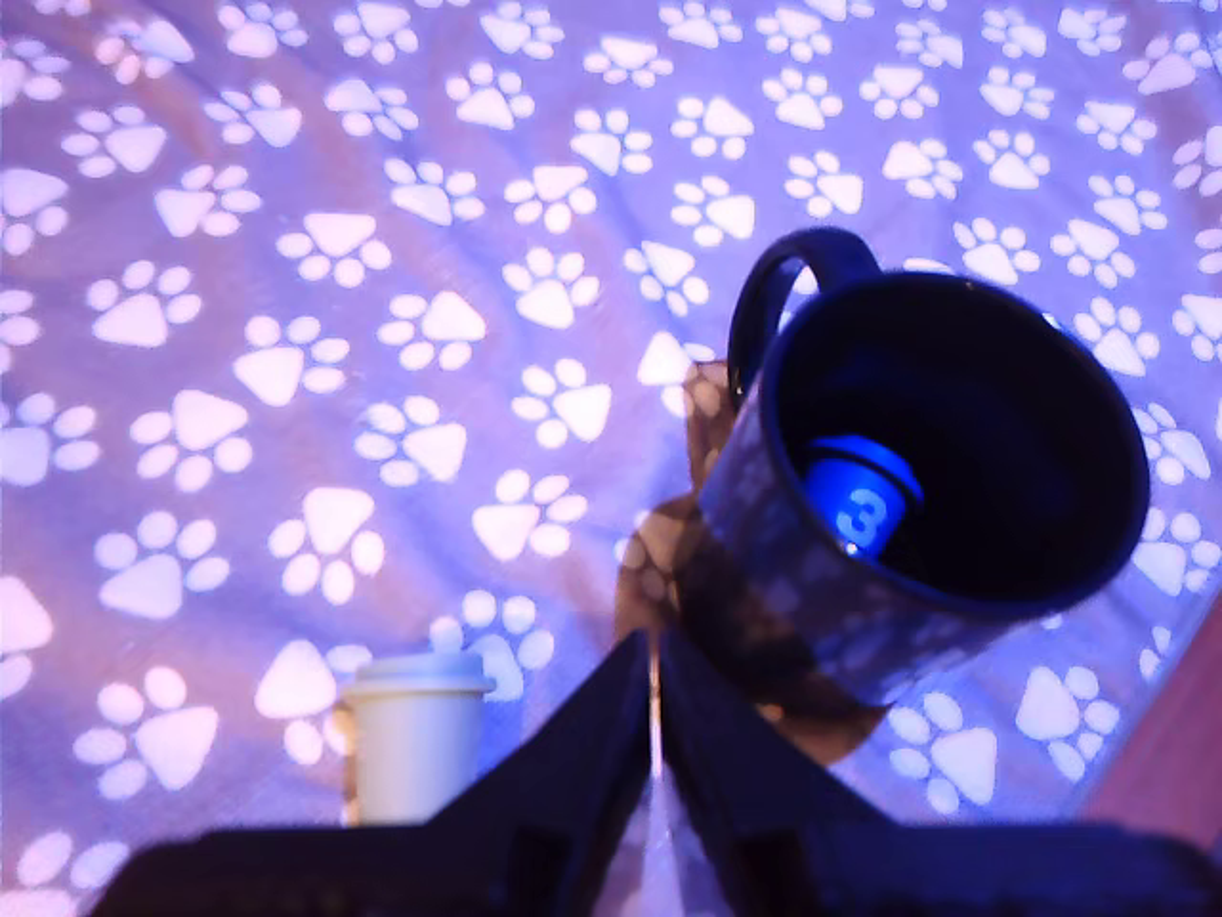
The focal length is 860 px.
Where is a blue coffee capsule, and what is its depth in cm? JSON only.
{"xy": [863, 488], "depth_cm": 22.4}
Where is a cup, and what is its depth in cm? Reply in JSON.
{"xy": [417, 705], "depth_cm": 19.8}
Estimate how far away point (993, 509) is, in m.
0.222
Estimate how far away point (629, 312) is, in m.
0.288
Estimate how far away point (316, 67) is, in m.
0.320
